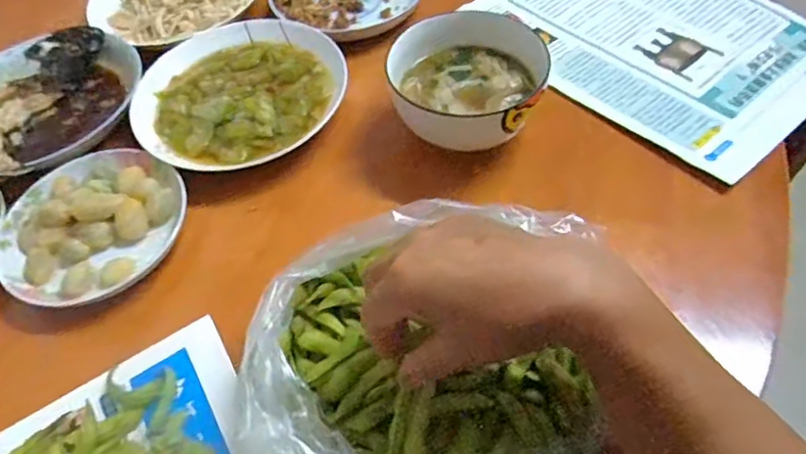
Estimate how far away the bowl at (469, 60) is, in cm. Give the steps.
Opposite edges: (385, 70), (550, 70)
Physical span ≈ 14.7 cm
Span in pixels = 550 − 385 = 165 px
Focal length ≈ 590 px
Distance = focal length × physical span ÷ span in pixels = 590 × 14.7 ÷ 165 = 52.6 cm
